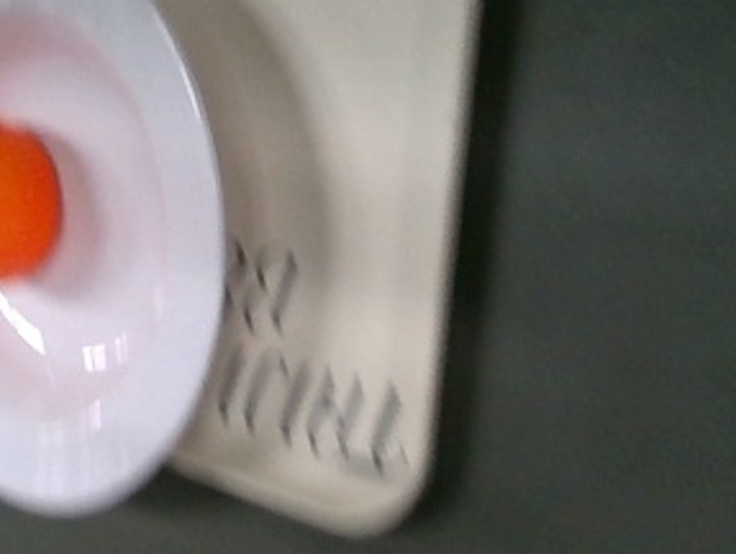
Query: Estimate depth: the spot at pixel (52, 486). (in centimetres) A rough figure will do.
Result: ~36 centimetres
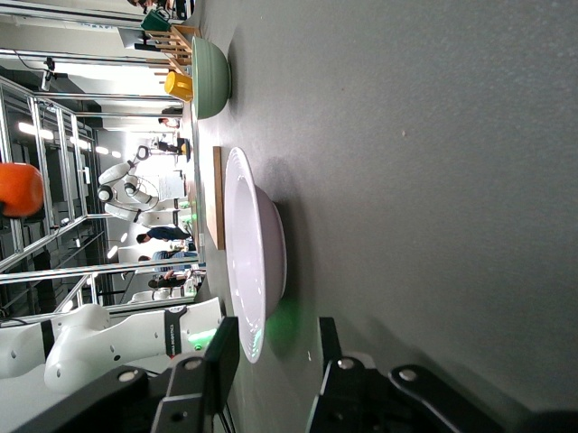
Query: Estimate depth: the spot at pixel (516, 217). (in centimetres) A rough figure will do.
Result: ~10 centimetres
